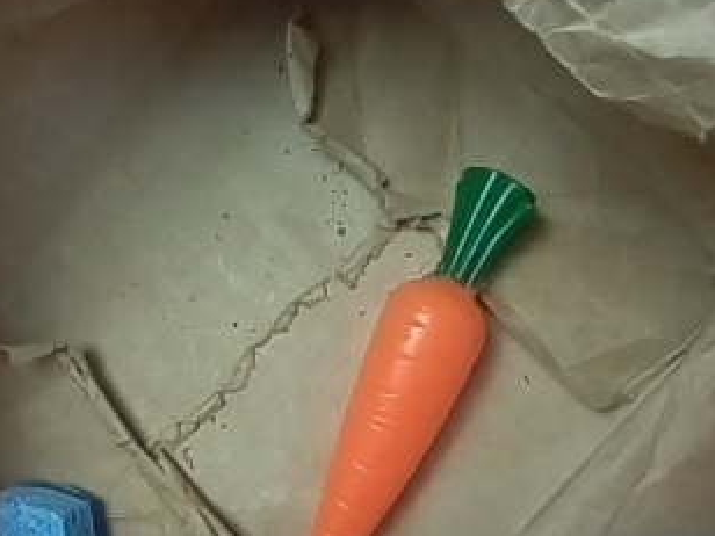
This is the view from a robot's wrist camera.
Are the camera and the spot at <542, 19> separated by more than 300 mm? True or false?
false
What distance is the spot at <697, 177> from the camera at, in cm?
about 21.0 cm
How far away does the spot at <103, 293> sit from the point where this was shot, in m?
about 0.233 m
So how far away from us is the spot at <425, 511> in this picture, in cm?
about 21.6 cm
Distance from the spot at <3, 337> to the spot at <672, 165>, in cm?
about 20.3 cm
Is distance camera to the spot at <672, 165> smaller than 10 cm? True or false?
false
